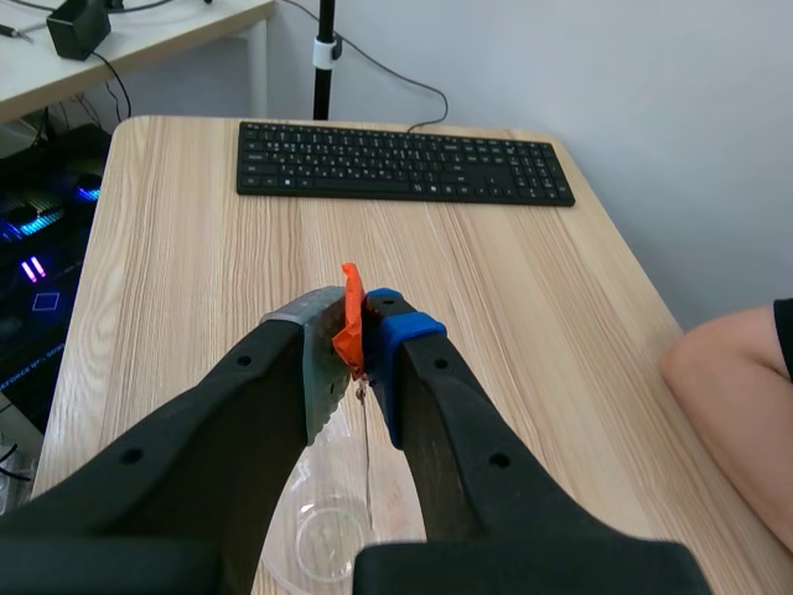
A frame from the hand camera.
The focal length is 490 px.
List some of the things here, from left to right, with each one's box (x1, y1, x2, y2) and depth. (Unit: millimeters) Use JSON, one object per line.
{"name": "black power adapter", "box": [47, 0, 112, 61], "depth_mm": 591}
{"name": "black keyboard", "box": [237, 123, 575, 207], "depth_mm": 554}
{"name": "clear plastic cup", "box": [263, 419, 425, 595], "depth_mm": 345}
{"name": "black metal pole", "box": [313, 0, 336, 120], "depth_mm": 662}

